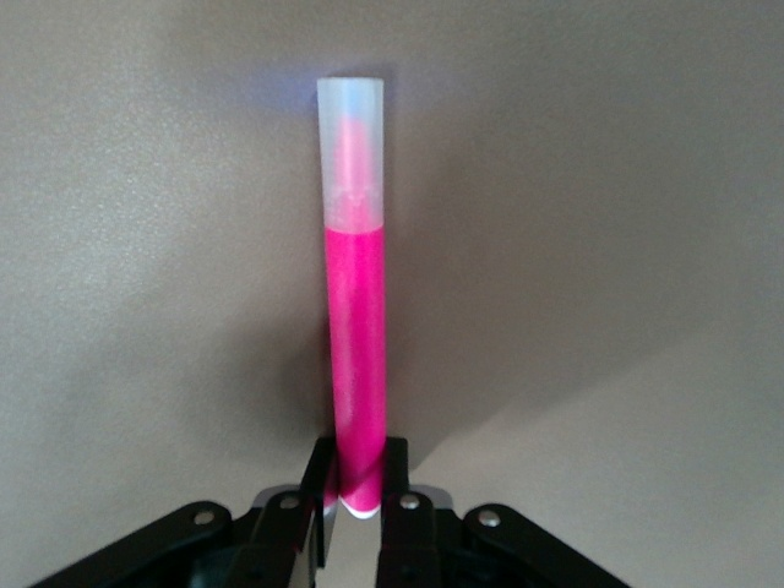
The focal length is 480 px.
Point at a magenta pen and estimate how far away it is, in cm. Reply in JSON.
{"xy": [349, 101], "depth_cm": 10.3}
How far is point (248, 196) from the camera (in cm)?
12.2
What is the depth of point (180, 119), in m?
0.113
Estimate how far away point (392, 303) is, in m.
0.138
